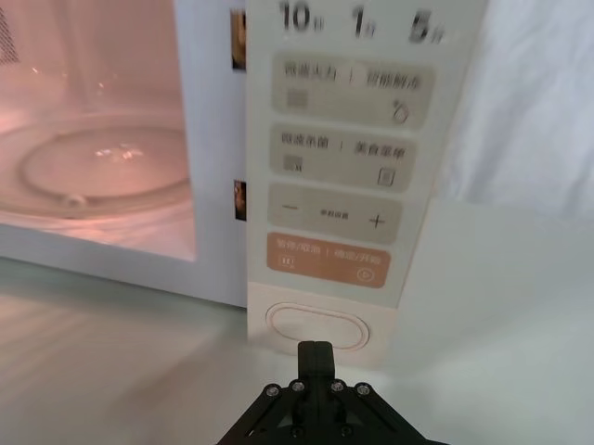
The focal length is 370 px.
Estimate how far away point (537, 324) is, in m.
0.27
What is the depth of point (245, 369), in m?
0.22
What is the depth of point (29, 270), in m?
0.28
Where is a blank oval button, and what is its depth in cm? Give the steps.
Pixel: (300, 324)
Endpoints: (267, 316), (369, 336)
Size in the image = sqrt((369 - 267)^2 + (336 - 316)^2) = 104 px
Physical size: about 5.7 cm
Distance = focal length * physical size / size in the image = 370 * 5.7 / 104 = 20.3 cm
